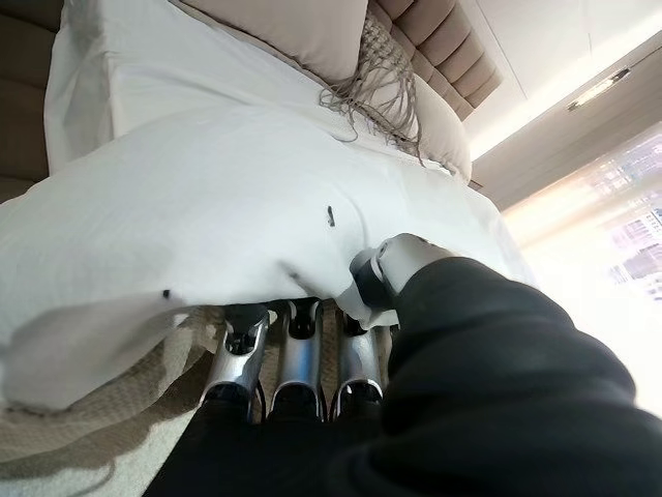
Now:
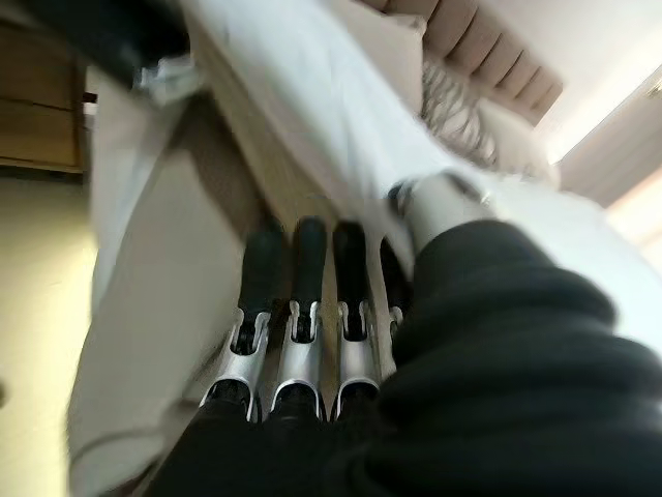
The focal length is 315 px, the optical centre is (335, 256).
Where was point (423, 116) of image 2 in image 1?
[356, 78]
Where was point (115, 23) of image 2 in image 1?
out of view
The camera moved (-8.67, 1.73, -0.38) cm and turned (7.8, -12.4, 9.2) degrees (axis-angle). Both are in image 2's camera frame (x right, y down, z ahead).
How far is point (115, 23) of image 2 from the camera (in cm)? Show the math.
Match in image 1: out of view, so can't triangulate
Estimated depth ≈ 13.3 cm
